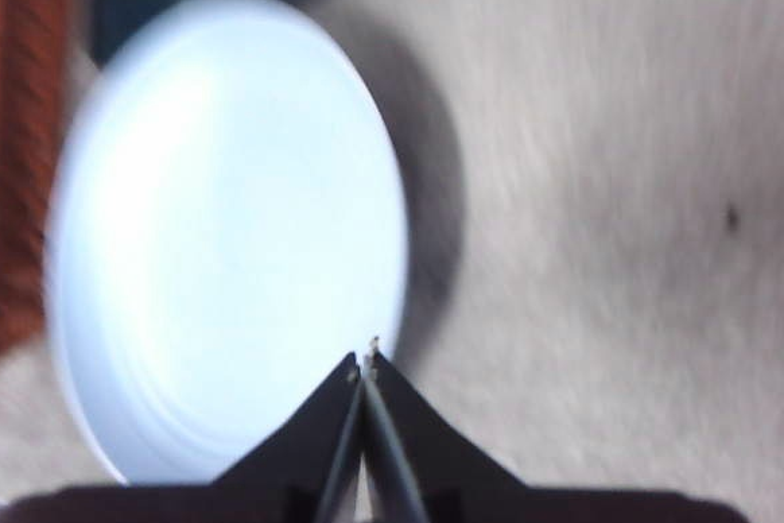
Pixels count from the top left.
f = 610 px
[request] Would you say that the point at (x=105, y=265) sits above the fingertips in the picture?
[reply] Yes.
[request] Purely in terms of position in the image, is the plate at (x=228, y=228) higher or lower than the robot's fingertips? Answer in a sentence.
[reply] The plate at (x=228, y=228) is higher in the image.
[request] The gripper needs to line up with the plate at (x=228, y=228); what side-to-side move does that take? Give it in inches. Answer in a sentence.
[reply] Seen from the wrist camera, the plate at (x=228, y=228) is offset from the fingertips by 2.4in to the left.
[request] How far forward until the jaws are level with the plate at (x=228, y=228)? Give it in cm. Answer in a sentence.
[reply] The approach-axis offset between the TCP and the plate at (x=228, y=228) is 15.1cm.
